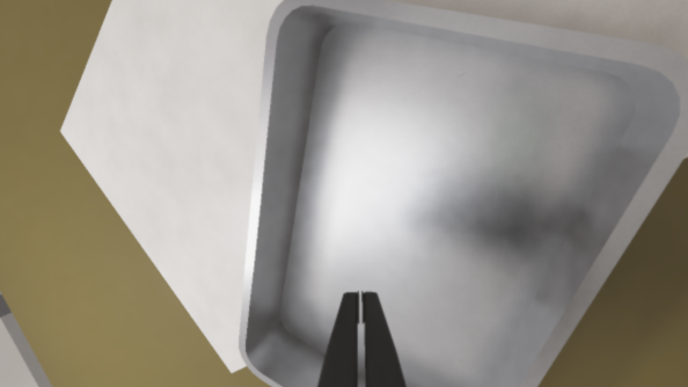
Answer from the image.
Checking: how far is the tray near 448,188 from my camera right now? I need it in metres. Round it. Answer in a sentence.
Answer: The tray near 448,188 is at a depth of 0.16 metres.
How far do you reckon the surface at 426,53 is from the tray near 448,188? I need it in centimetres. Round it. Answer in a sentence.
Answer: The real-world distance between the surface at 426,53 and the tray near 448,188 is approximately 7 centimetres.
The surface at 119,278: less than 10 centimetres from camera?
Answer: nope
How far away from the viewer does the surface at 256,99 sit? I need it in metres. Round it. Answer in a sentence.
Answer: The camera sees the surface at 256,99 at a depth of 0.20 metres.
